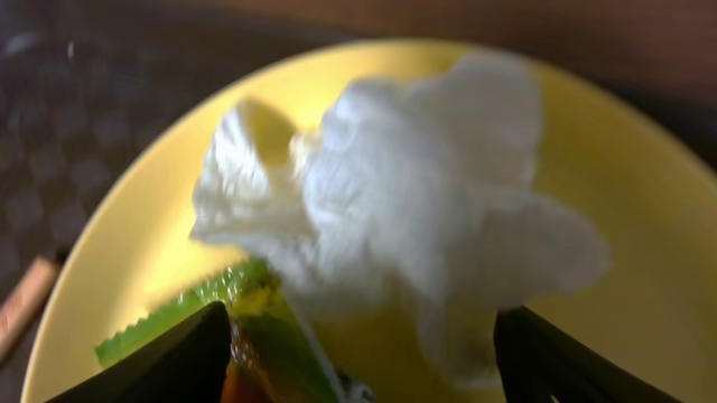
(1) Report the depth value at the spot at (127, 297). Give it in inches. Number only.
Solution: 4.1
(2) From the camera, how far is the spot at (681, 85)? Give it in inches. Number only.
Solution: 4.8
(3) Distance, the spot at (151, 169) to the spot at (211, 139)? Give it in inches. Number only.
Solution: 0.8
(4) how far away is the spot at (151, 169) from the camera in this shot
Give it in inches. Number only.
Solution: 4.2
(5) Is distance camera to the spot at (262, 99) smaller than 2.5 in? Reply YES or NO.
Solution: NO.
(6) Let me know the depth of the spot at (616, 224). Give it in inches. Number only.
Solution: 4.0
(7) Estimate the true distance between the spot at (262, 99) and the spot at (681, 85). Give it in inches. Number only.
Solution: 5.5
